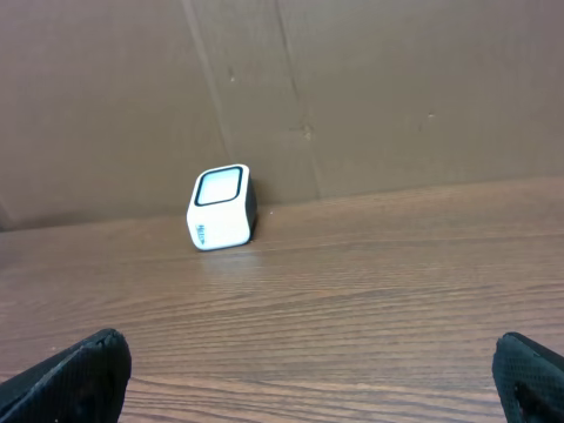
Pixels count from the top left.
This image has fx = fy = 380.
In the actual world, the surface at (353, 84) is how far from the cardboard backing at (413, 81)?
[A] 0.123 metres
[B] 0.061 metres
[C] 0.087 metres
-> C
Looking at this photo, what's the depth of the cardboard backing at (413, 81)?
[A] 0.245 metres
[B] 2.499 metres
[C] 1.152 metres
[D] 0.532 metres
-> D
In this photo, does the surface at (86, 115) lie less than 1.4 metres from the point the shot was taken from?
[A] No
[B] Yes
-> B
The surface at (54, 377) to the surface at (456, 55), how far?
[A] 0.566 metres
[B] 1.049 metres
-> A
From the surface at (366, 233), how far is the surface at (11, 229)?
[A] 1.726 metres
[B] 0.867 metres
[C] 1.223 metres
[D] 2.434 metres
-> B
